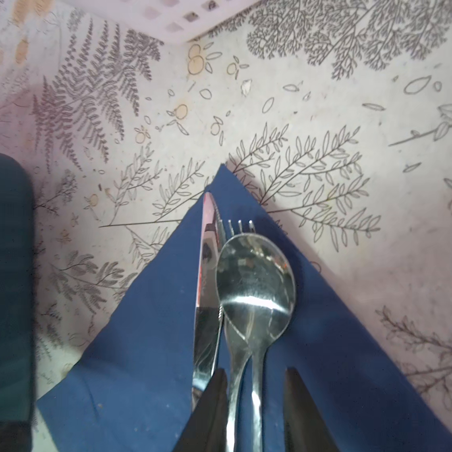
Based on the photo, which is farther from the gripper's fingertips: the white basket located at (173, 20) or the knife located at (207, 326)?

white basket

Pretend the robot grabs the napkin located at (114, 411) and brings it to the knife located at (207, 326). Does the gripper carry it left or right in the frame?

right

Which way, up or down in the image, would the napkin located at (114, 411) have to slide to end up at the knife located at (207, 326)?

up

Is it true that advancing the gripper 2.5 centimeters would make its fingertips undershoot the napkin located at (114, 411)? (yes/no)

yes

